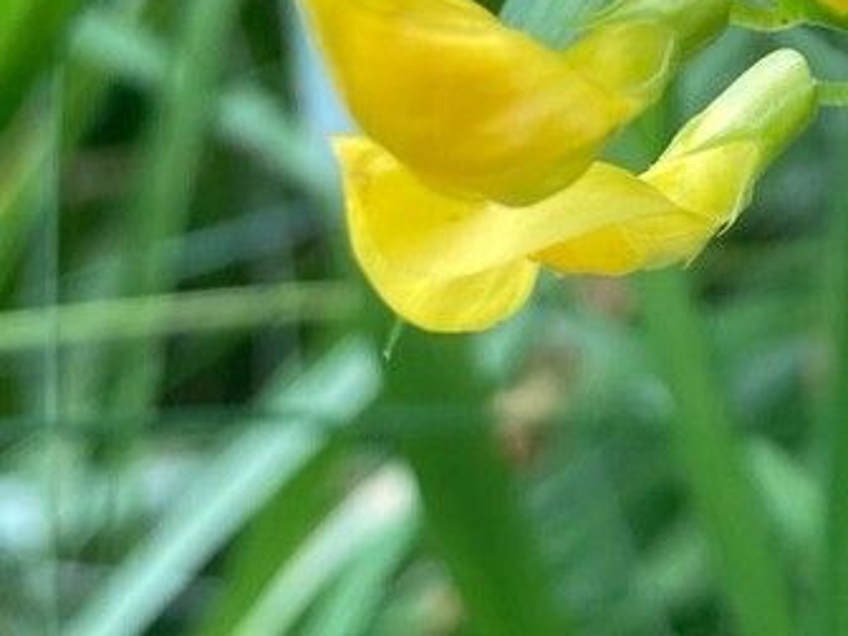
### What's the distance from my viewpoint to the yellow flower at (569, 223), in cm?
11.7

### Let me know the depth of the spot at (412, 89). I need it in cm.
11.1

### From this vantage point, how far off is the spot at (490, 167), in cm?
11.3

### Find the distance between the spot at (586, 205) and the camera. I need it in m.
0.117

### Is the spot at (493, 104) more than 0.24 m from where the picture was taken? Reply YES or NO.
NO

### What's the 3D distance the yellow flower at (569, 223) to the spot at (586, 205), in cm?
0.1

